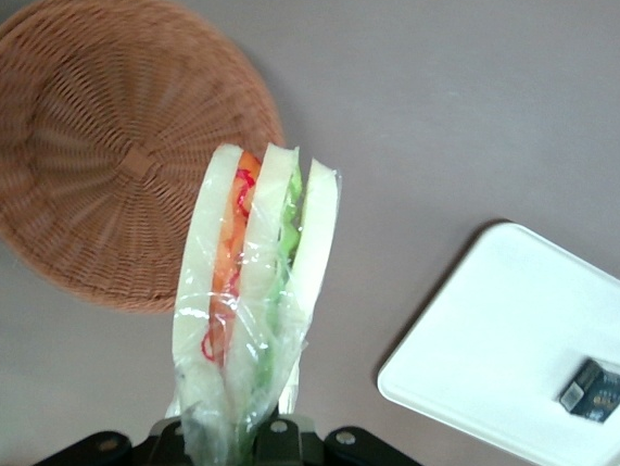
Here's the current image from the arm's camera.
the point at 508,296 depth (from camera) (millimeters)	496
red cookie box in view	No.
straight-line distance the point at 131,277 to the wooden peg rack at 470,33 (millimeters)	No wooden peg rack in view.
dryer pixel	Not found.
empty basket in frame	Yes.
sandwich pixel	255,292
